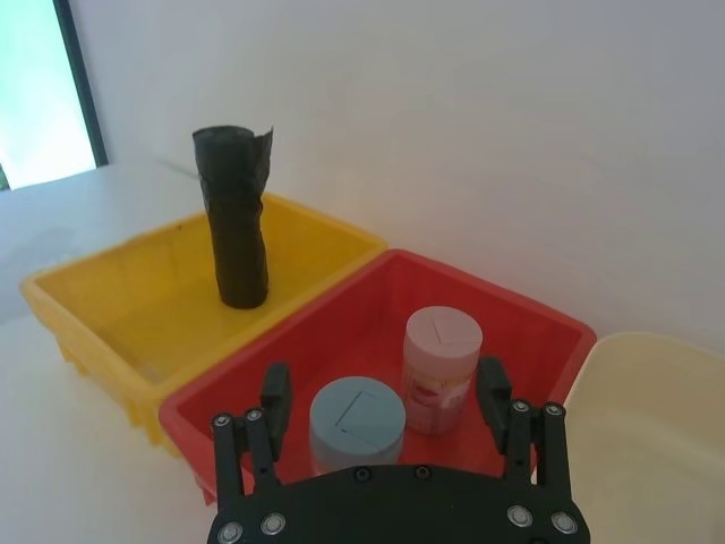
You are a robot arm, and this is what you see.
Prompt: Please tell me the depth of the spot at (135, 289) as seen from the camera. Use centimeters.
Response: 40.3cm.

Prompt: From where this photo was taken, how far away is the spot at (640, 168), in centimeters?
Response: 29.3cm.

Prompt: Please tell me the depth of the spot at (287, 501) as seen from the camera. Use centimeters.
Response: 10.6cm.

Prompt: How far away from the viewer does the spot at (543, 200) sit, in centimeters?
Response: 34.6cm.

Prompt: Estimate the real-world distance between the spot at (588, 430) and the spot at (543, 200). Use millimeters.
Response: 170mm.

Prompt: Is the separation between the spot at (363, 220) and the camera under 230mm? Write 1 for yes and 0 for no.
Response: 0

